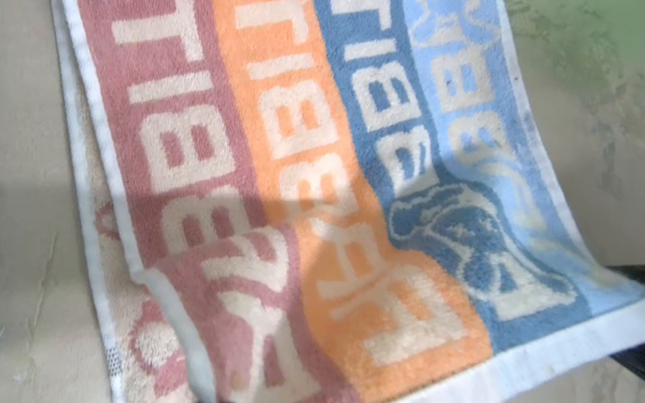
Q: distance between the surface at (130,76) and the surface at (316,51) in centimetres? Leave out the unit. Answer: 10.4
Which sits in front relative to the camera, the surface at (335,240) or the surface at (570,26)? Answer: surface at (335,240)
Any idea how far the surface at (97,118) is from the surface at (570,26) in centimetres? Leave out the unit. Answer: 37.2
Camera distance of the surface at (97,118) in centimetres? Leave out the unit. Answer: 15.5
